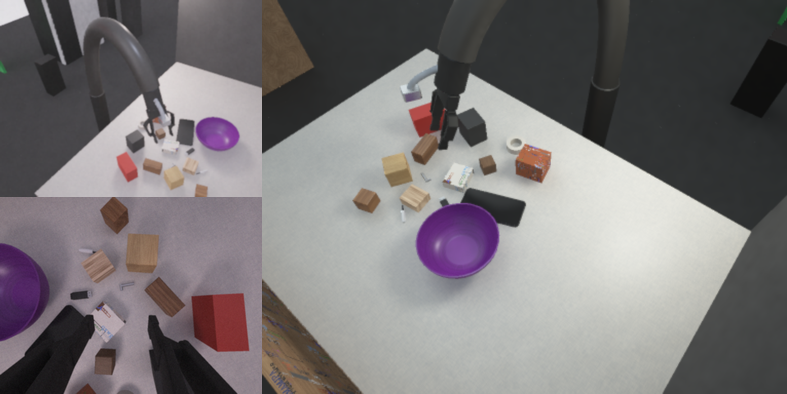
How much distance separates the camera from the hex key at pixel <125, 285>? It's about 23.8cm away.
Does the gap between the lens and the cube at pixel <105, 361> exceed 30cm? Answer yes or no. no
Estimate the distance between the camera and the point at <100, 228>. Estimated at 25.3cm.
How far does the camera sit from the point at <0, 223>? 26.7cm or so.
